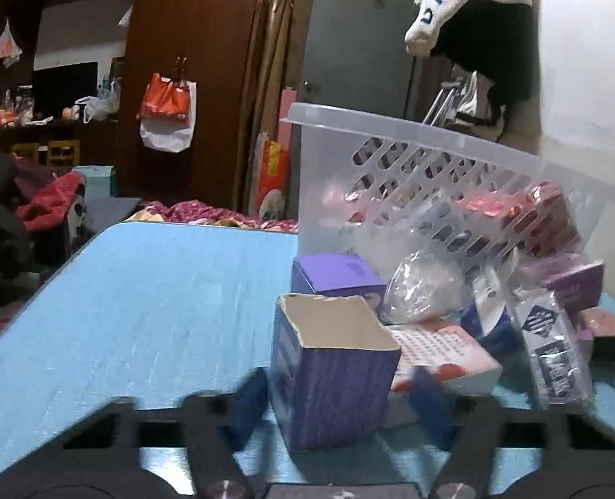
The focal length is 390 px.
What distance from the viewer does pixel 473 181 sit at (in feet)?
0.83

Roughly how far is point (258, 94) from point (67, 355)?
254.5cm

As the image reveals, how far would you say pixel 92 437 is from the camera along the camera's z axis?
7.3cm

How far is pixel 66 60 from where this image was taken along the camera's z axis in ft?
7.82

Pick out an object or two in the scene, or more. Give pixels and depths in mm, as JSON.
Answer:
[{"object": "open purple carton", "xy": [332, 374], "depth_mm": 130}]

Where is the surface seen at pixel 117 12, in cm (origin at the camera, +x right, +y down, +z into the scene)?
(-145.8, -181.4, 229.5)

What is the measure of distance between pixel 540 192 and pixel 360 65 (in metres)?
2.54

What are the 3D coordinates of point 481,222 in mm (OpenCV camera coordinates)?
(128, -22, 269)

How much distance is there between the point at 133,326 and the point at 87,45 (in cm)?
315.7

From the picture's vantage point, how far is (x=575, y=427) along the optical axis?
71 mm

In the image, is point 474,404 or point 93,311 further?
point 93,311

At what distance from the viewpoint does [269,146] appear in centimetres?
249.9

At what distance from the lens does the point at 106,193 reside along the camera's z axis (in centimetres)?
217.1

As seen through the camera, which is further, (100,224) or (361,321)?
(100,224)

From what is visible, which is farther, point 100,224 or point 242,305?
point 100,224

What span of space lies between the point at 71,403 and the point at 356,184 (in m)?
0.22

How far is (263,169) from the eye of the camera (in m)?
2.52

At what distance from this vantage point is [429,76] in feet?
8.07
